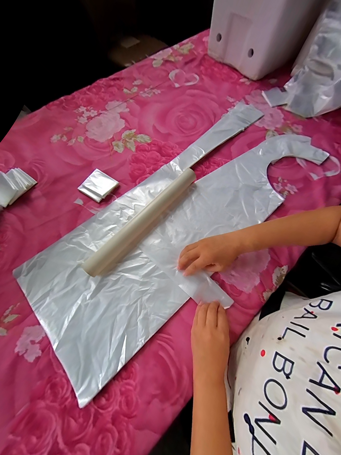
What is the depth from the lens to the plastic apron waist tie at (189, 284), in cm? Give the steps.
Edge pixels: (147, 236), (225, 309)
True span across the line of sight: about 24.7 cm
Span in pixels = sqrt((225 - 147)^2 + (309 - 236)^2) = 107 px
Focal length: about 160 px
Distance = focal length * true span / span in pixels = 160 * 24.7 / 107 = 36.9 cm
